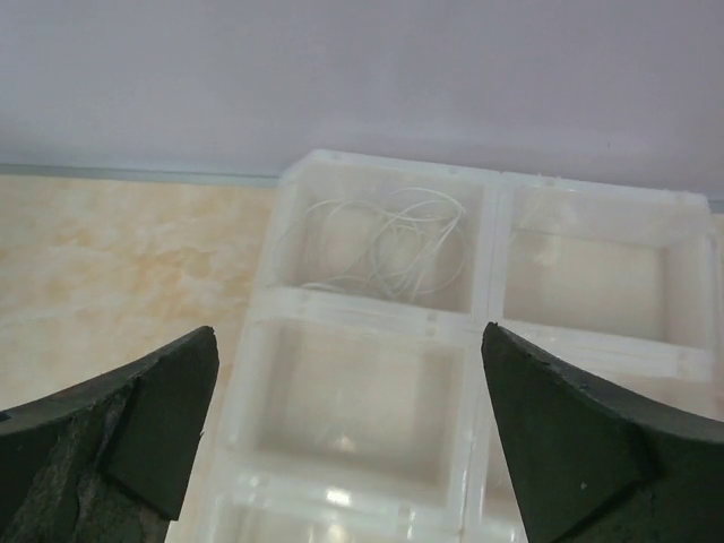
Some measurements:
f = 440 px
depth at the point at [666, 101]	290 mm.
the point at [313, 376] distance from viewpoint	370 mm.
the point at [313, 376] / the point at [666, 101] distance	323 mm.
dist the point at [620, 485] to the point at [466, 483]	218 mm.
the point at [160, 239] depth beyond the point at [572, 138]	83 mm.
